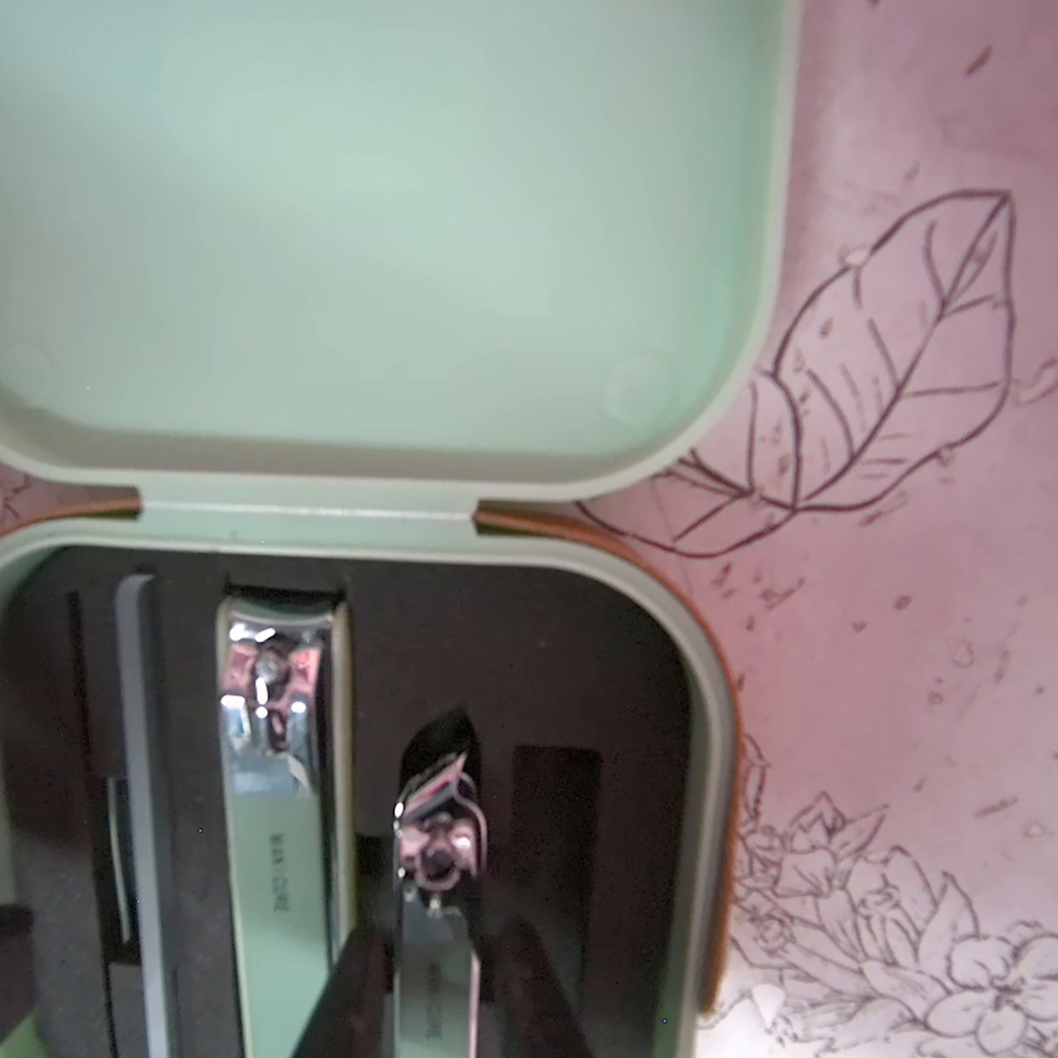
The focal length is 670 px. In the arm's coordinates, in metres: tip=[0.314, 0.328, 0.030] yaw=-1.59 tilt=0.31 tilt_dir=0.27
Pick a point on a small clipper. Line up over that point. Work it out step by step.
Small clipper: at (435, 993)
Spot straight below the gripper: (446, 939)
Offset right in the picture: about -0.002 m
Offset up in the picture: about -0.010 m
Picture right, in the arm's axes = (cos(yaw), sin(yaw)) = (cos(-1.59), sin(-1.59)) = (-0.019, -1.000)
Picture up, in the arm's axes = (-sin(yaw), cos(yaw)) = (1.000, -0.019)
Move = offset right * picture right + offset up * picture up = -0.002 * (-0.019, -1.000) + (-0.010) * (1.000, -0.019) = (-0.010, 0.002) m
Goal = tip + move = (0.314, 0.328) + (-0.010, 0.002) = (0.304, 0.330) m
Length of the move = sqrt((-0.010)^2 + 0.002^2) = 0.010 m
Lined up before moving (within 0.02 m)? 0.010 < 0.02, so yes
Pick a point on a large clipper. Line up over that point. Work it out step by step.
Large clipper: at (279, 827)
Spot straight below the gripper: (446, 939)
Offset right in the picture: about -0.024 m
Offset up in the picture: about 0.017 m
Picture right, in the arm's axes = (cos(yaw), sin(yaw)) = (cos(-1.59), sin(-1.59)) = (-0.019, -1.000)
Picture up, in the arm's axes = (-sin(yaw), cos(yaw)) = (1.000, -0.019)
Move = offset right * picture right + offset up * picture up = -0.024 * (-0.019, -1.000) + 0.017 * (1.000, -0.019) = (0.017, 0.024) m
Goal = tip + move = (0.314, 0.328) + (0.017, 0.024) = (0.331, 0.352) m
Length of the move = sqrt(0.017^2 + 0.024^2) = 0.029 m
Lined up before moving (within 0.02 m)? 0.029 >= 0.02, so no
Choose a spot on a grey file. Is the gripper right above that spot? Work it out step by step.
Grey file: at (148, 827)
Spot straight below the gripper: (446, 939)
Offset right in the picture: about -0.044 m
Offset up in the picture: about 0.015 m
Picture right, in the arm's axes = (cos(yaw), sin(yaw)) = (cos(-1.59), sin(-1.59)) = (-0.019, -1.000)
Picture up, in the arm's axes = (-sin(yaw), cos(yaw)) = (1.000, -0.019)
Move = offset right * picture right + offset up * picture up = -0.044 * (-0.019, -1.000) + 0.015 * (1.000, -0.019) = (0.016, 0.044) m
Goal = tip + move = (0.314, 0.328) + (0.016, 0.044) = (0.330, 0.372) m
Length of the move = sqrt(0.016^2 + 0.044^2) = 0.047 m
Lined up (within 0.02 m)? 0.047 >= 0.02, so no
